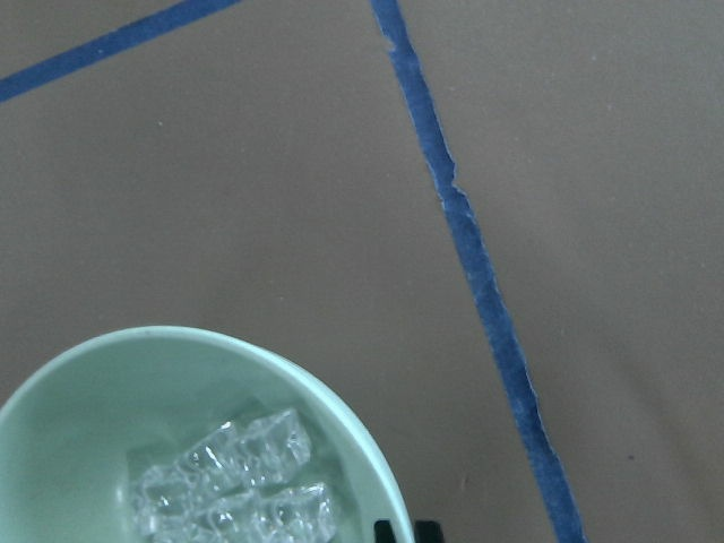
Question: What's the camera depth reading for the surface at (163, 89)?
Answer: 209 mm.

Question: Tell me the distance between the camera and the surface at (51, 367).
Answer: 178 mm.

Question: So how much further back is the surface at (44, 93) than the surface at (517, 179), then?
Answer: 29 mm.

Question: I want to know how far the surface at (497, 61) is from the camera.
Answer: 192 mm.

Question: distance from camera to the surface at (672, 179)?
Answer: 181 mm.

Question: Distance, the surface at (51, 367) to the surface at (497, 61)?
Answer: 191 mm.

